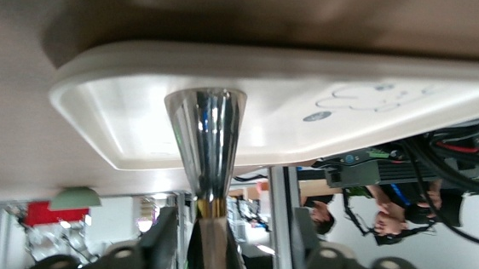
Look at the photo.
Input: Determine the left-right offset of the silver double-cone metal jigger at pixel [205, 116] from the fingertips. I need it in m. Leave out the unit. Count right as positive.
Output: -0.012
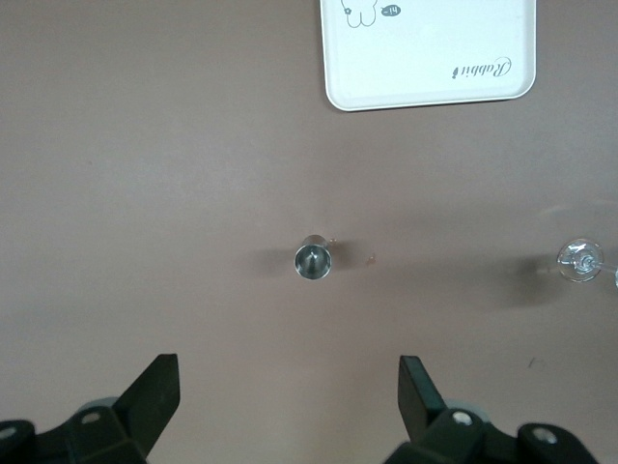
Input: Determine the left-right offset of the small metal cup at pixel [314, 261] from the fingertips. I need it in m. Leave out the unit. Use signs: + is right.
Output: +0.013
